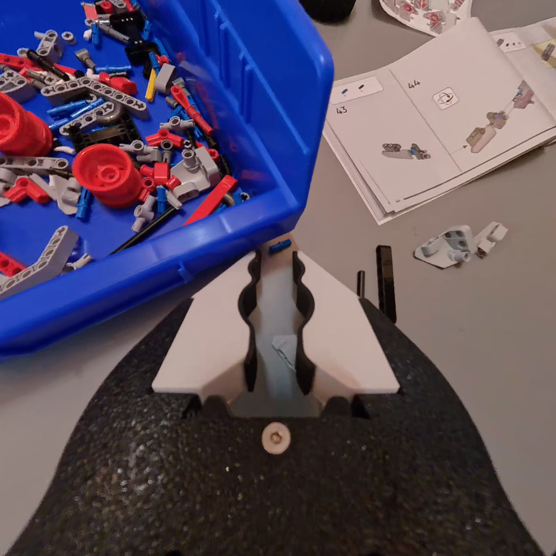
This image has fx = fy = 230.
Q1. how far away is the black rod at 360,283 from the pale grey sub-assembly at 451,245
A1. 0.081m

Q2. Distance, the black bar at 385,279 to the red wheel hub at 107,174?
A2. 0.190m

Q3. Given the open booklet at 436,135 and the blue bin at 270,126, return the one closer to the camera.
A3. the blue bin

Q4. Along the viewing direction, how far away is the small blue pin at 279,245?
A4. 0.156m

